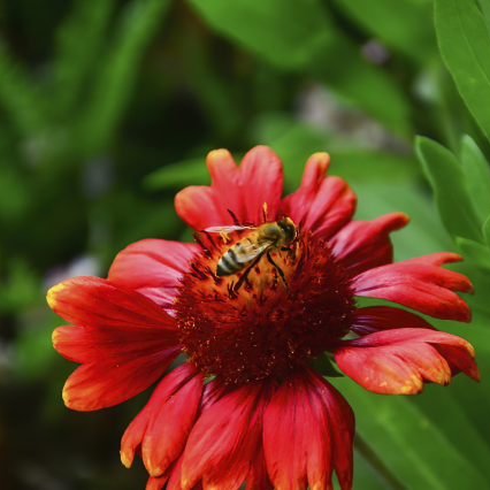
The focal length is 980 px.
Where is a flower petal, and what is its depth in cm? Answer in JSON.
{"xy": [404, 359], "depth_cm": 12.7}
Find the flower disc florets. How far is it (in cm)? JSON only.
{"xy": [262, 309], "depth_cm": 14.4}
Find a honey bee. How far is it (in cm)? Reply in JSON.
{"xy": [254, 247], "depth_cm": 14.6}
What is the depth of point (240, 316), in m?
0.144
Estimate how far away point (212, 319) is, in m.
0.144
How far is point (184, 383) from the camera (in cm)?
14.5
